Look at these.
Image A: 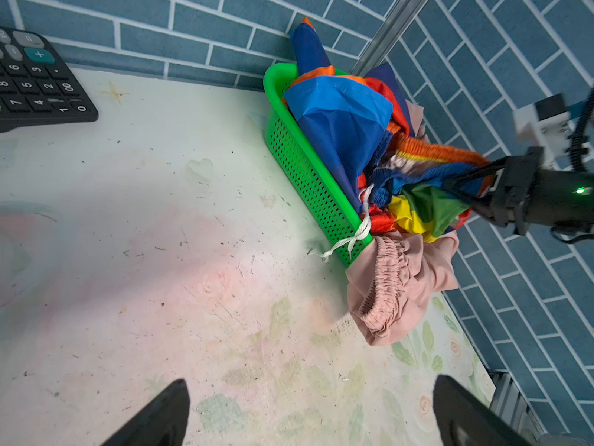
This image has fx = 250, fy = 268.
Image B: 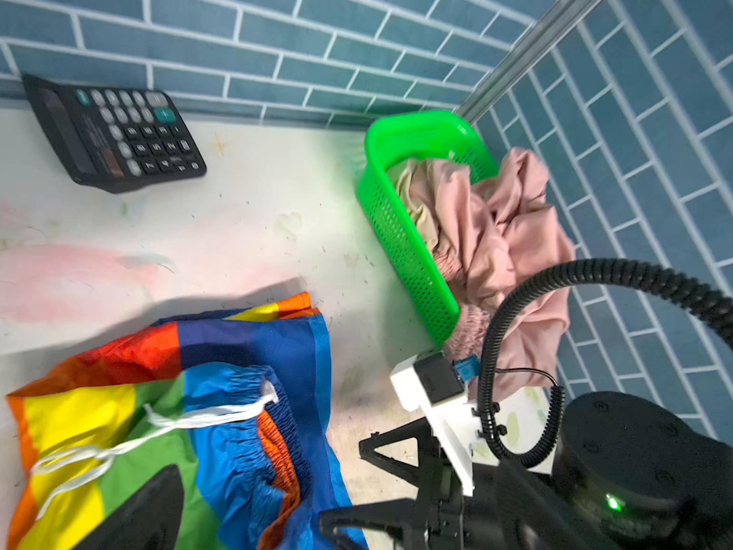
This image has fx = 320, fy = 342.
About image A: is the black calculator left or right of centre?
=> left
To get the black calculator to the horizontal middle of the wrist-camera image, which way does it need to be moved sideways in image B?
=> right
